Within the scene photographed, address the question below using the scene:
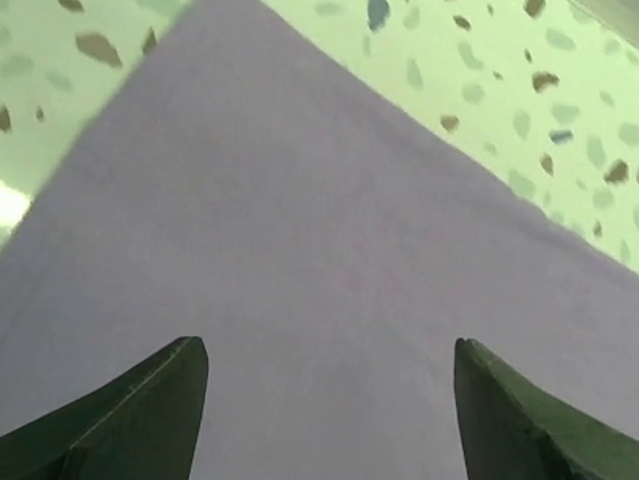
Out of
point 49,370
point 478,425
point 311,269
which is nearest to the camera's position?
point 478,425

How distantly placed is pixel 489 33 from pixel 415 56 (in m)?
0.05

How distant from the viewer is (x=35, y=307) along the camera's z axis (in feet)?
0.87

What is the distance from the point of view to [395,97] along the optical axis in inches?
12.68

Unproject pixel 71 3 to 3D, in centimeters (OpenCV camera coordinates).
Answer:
(-10.9, -10.4, 27.8)

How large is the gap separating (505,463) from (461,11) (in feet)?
0.97

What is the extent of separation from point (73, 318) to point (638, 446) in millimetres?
240

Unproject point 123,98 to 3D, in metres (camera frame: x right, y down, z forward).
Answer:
(-0.087, -0.063, 0.282)

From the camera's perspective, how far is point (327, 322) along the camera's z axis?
302mm

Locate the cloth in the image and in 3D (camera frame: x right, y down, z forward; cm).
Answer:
[319,228], at (0.0, -0.6, 30.5)

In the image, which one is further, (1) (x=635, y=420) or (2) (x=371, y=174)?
(1) (x=635, y=420)

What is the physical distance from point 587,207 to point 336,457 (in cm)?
20.4

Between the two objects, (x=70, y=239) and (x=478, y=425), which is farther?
(x=70, y=239)

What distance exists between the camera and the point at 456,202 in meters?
0.33

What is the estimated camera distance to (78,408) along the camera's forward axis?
10.0 cm

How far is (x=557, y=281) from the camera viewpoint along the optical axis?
34.5cm

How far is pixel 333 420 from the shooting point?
0.983 ft

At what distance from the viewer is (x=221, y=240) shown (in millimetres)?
290
